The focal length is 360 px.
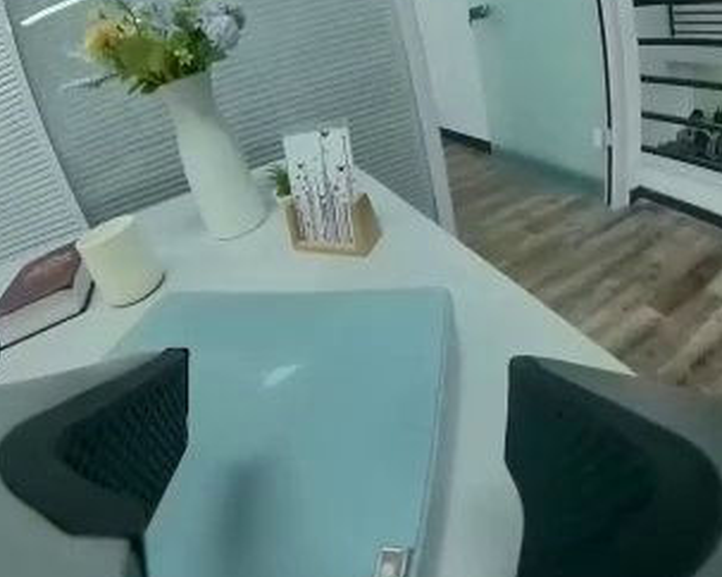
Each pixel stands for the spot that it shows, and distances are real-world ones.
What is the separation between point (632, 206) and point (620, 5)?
2.873 feet

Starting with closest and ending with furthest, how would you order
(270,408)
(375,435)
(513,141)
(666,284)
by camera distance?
(375,435)
(270,408)
(666,284)
(513,141)

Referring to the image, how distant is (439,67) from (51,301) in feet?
8.103

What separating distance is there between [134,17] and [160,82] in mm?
87

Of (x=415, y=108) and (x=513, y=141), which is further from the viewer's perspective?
(x=513, y=141)

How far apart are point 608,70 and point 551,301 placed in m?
0.957

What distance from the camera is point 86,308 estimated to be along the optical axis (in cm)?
42.4

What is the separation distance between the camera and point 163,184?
913 mm

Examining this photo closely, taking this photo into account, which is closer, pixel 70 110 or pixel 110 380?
pixel 110 380

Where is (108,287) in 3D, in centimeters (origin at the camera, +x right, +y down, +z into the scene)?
(-30.3, 1.3, 39.1)

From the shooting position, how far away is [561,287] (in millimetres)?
1234

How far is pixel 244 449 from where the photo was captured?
167 mm

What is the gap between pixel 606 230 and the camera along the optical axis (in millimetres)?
1371

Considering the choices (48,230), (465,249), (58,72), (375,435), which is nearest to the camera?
(375,435)

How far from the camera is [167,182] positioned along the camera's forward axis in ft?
2.997

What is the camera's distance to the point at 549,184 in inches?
69.72

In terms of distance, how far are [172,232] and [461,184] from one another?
181.8 centimetres

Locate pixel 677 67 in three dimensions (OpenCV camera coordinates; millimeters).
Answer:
(1457, -871, 1110)

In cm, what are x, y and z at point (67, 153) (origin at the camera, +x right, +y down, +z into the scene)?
(-82.0, -32.4, 78.1)

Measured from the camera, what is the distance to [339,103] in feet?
3.028

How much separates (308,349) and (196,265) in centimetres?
31.1

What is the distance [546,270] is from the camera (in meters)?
1.323

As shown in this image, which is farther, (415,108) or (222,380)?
(415,108)
